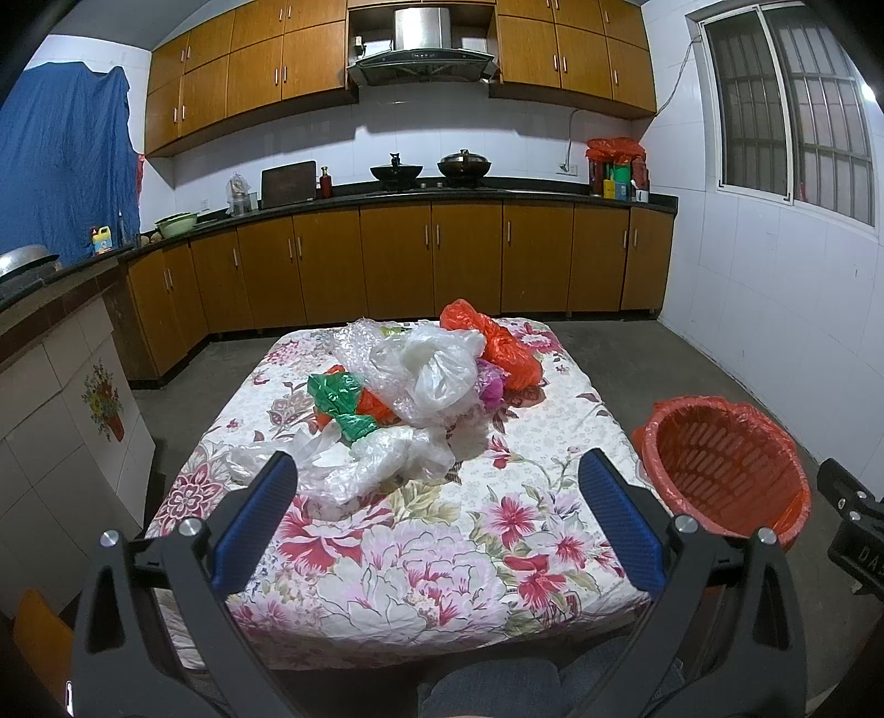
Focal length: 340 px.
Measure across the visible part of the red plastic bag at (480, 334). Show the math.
Real span: about 16.9 cm
Edges: (449, 304), (534, 385)
Span in the image = sqrt((534 - 449)^2 + (385 - 304)^2) = 117 px
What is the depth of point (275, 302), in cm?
182.7
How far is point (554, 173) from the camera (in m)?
2.035
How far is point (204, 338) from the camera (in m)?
1.886
